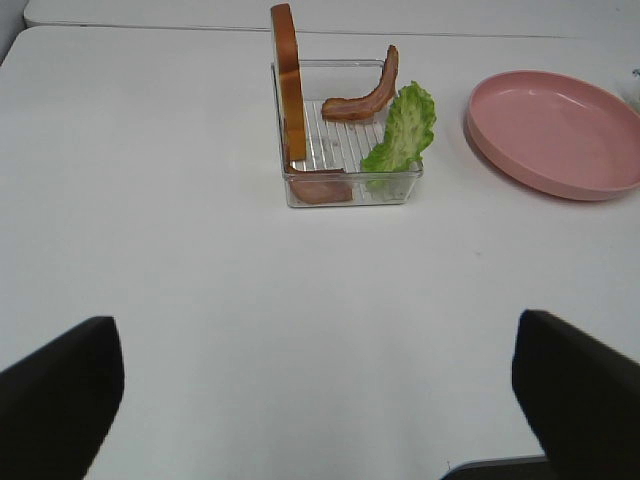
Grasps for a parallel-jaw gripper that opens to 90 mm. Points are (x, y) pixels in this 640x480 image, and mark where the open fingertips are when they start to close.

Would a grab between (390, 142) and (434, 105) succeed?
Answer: Yes

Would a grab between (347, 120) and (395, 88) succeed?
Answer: No

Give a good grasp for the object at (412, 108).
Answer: [[377, 137], [437, 108]]

